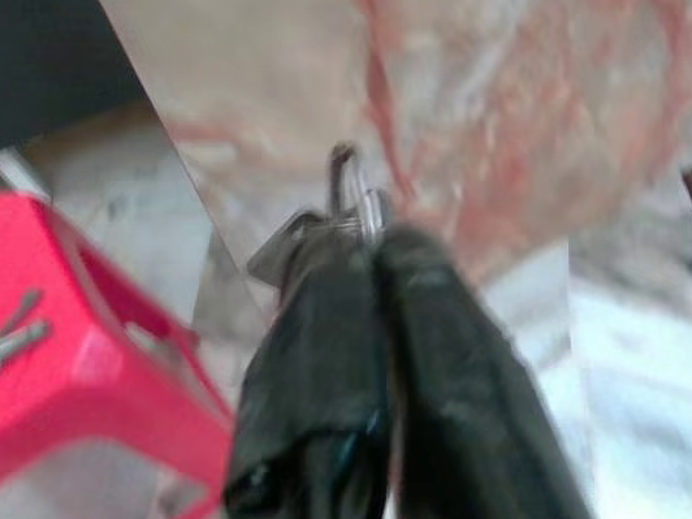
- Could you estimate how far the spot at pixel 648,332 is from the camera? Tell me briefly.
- About 82.4 cm from the camera.
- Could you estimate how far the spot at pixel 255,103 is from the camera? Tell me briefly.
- About 30.2 cm from the camera.
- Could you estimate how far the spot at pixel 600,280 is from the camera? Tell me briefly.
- About 88.1 cm from the camera.
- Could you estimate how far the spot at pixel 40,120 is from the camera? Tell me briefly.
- About 90.5 cm from the camera.
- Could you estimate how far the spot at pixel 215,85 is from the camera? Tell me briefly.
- About 28.2 cm from the camera.
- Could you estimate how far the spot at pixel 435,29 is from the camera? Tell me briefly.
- About 32.8 cm from the camera.
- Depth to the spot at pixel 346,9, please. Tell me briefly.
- Maybe 28.9 cm.
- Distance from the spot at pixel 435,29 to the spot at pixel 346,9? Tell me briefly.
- Roughly 6.9 cm in a straight line.
